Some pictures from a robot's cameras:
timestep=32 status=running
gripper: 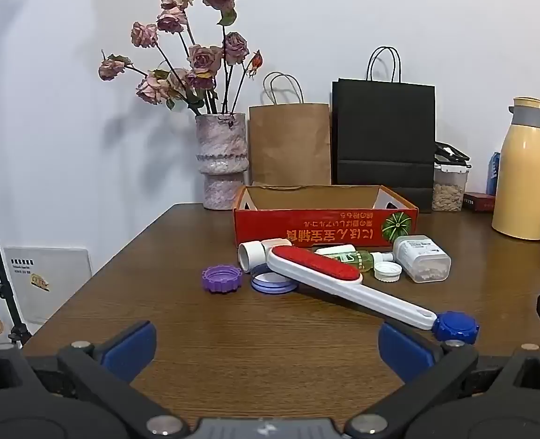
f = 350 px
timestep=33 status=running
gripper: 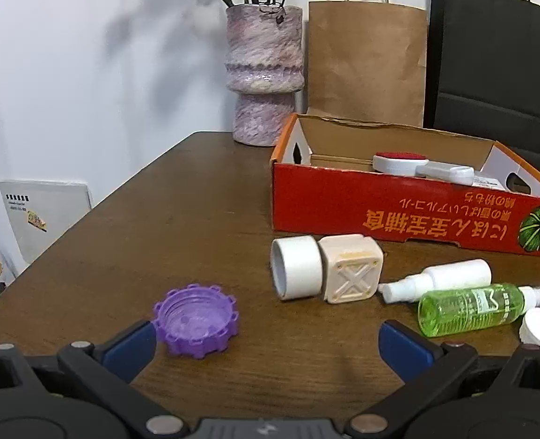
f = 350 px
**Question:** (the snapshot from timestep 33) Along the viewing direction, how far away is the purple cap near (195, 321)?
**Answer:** 21.8 cm

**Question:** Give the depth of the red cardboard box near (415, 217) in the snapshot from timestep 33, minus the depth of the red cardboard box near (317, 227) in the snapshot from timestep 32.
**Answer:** -29.2 cm

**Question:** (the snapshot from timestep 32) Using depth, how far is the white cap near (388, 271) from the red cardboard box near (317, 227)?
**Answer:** 16.6 cm

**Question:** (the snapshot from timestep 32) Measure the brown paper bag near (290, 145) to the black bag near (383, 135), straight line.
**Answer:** 23.7 cm

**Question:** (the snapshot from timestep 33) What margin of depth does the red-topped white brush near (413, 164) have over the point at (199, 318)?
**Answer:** 16.0 cm

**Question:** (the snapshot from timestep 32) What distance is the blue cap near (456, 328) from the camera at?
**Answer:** 32.5 cm

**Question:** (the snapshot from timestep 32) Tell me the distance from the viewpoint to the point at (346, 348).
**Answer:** 33.8 cm

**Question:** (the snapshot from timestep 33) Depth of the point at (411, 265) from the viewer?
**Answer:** 29.7 cm

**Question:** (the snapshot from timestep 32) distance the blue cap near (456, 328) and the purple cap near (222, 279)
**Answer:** 29.8 cm

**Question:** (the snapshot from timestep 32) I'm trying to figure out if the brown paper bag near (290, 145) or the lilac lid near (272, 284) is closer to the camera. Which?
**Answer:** the lilac lid

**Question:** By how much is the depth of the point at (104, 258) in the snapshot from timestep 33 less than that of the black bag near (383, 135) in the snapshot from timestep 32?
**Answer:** 51.4 cm

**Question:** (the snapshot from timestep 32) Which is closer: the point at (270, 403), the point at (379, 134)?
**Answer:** the point at (270, 403)

